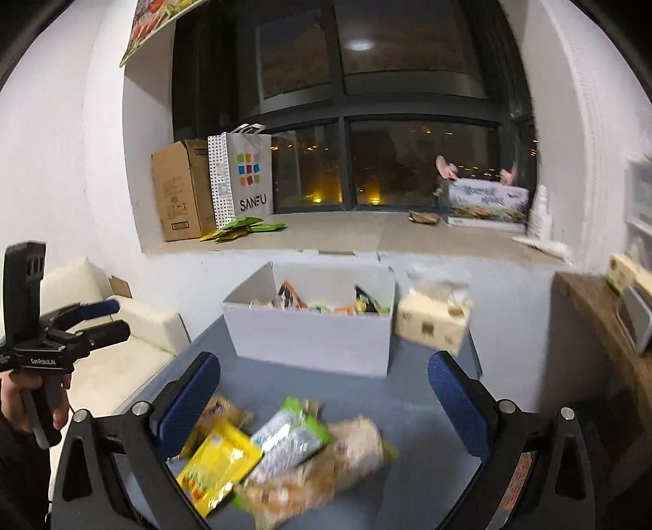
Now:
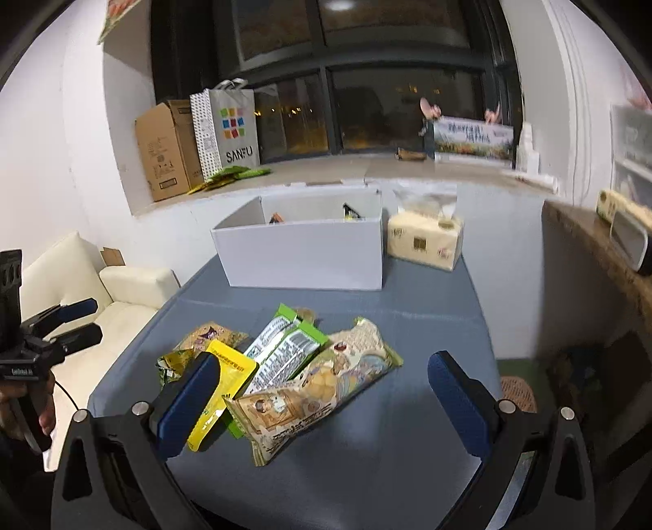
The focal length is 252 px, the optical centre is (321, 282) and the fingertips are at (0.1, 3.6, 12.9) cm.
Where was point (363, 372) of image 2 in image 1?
[361, 471]
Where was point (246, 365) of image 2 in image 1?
[252, 452]
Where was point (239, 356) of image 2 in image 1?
[245, 440]
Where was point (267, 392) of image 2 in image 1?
[272, 483]
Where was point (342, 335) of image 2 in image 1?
[344, 430]
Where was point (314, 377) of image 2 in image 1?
[315, 476]
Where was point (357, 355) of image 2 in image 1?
[356, 456]
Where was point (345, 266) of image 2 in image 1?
[352, 355]
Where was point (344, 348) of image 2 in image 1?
[346, 449]
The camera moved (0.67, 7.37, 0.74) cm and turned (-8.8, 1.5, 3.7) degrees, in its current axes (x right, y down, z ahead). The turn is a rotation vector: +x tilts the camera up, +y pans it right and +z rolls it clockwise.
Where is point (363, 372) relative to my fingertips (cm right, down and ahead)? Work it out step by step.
Same point in image 1: (361, 471)
Lens distortion: too large to triangulate
Depth ≈ 22.7 cm
Right of the camera ≈ 4.1 cm
Down from the camera ≈ 8.6 cm
Offset = (right, down, depth) - fingertips = (4.1, 8.6, 22.7) - (0.1, 3.6, 12.9) = (4.0, 5.0, 9.8) cm
Between the fingers? no
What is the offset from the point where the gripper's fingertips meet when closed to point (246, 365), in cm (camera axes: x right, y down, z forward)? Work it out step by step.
Same point in image 1: (252, 452)
Lens distortion: too large to triangulate
Depth ≈ 25.3 cm
Right of the camera ≈ -8.1 cm
Down from the camera ≈ 9.0 cm
Offset = (right, down, depth) - fingertips = (-8.1, 9.0, 25.3) - (0.1, 3.6, 12.9) = (-8.2, 5.4, 12.4) cm
Between the fingers? no
